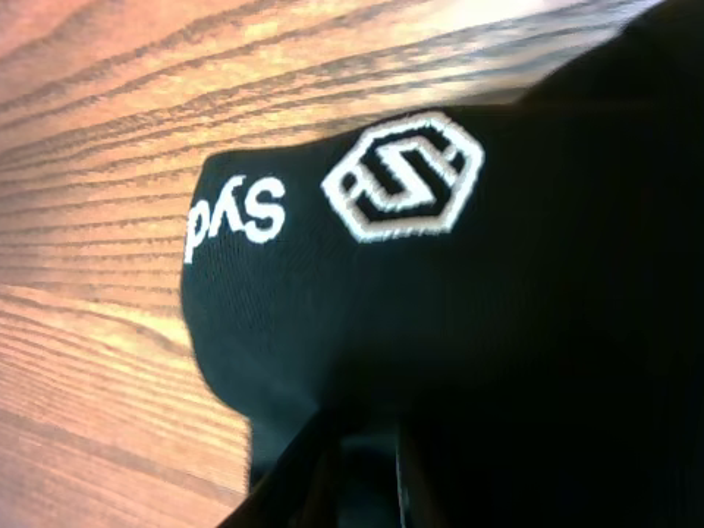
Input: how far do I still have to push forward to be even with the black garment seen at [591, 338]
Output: 0.6 in.
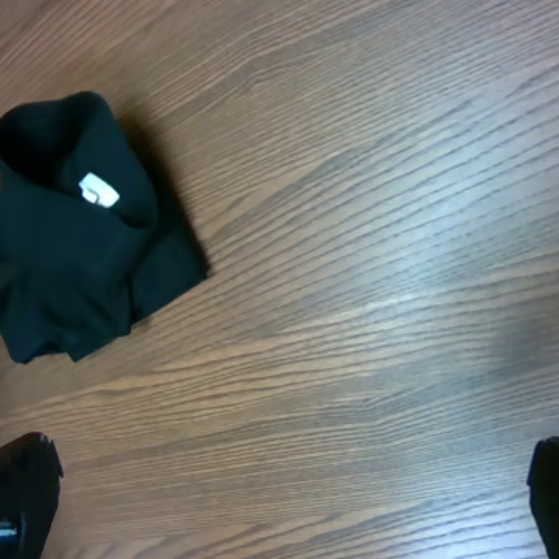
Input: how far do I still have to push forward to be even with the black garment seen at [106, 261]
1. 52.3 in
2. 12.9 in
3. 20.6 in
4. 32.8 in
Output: 2
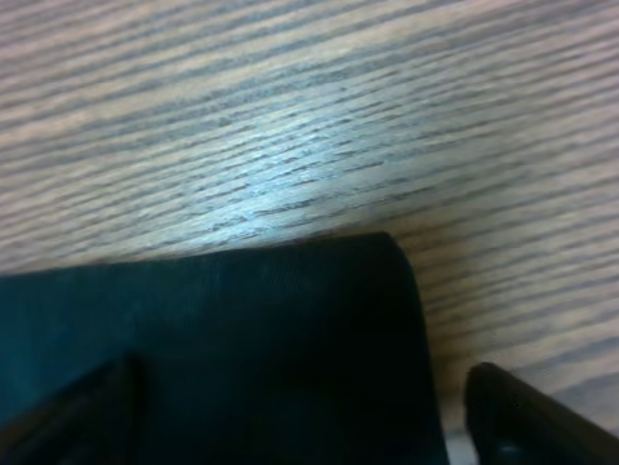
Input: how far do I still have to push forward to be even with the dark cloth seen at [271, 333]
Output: 0.4 in.
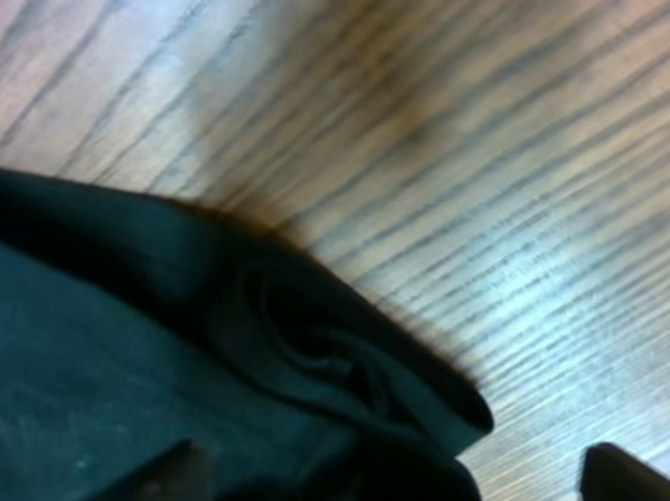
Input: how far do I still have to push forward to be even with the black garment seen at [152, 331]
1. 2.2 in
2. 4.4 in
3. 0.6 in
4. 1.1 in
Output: 1
